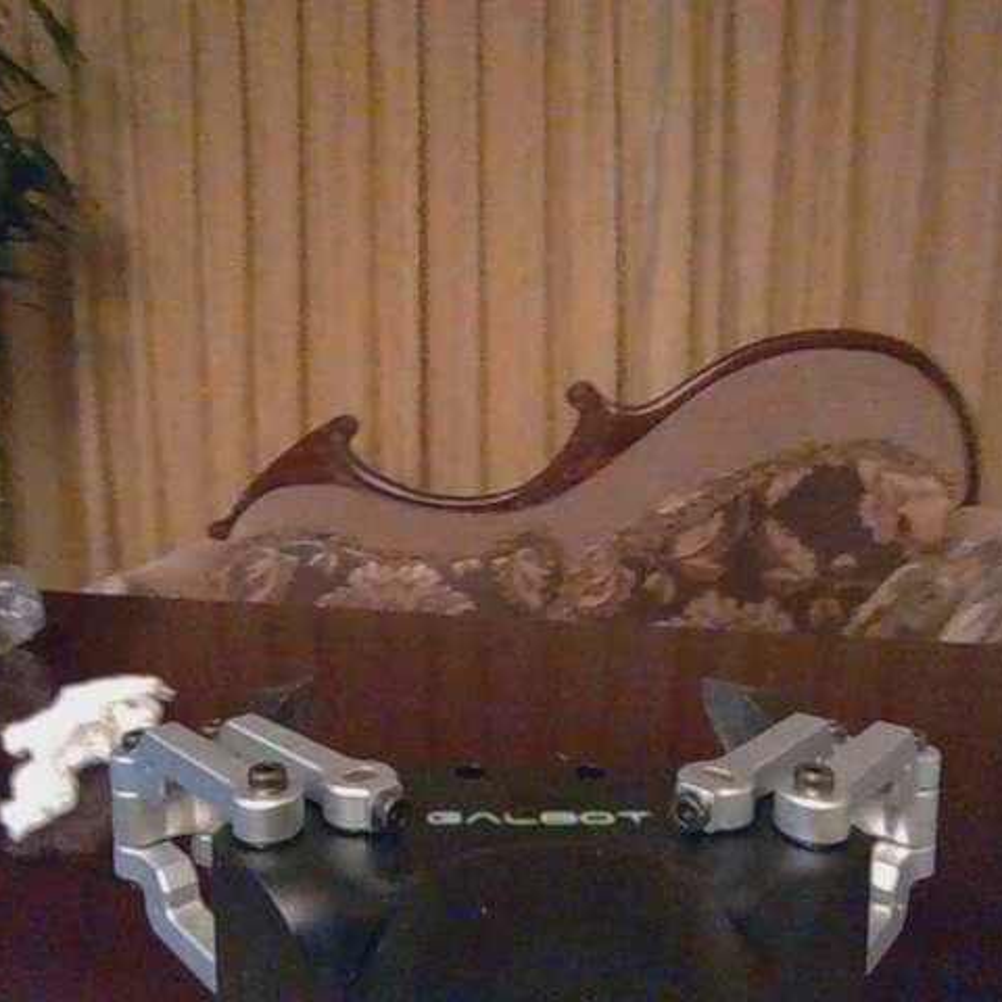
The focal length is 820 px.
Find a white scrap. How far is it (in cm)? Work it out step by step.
Position in the image: (74, 735)
Edges: (11, 787), (162, 683)
Size in the image = √((162 − 11)² + (787 − 683)²) = 183 px
Real size ≈ 9.8 cm
Depth = focal length × real size / size in the image = 820 × 9.8 / 183 = 43.9 cm
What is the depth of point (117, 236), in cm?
249.0
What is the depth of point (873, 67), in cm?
205.6
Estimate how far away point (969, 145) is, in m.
2.041
